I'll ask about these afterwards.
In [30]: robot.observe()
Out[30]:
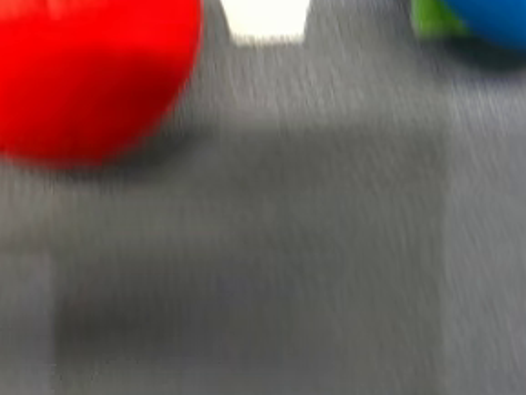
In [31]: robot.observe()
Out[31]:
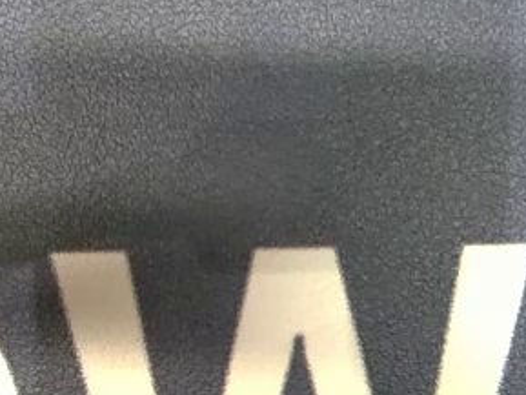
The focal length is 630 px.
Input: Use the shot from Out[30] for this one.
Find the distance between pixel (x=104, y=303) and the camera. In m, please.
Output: The camera is 0.093 m from pixel (x=104, y=303).
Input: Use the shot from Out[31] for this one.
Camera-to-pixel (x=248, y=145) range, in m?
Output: 0.067 m from the camera.
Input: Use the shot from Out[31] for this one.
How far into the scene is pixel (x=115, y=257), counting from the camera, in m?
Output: Approximately 0.065 m.
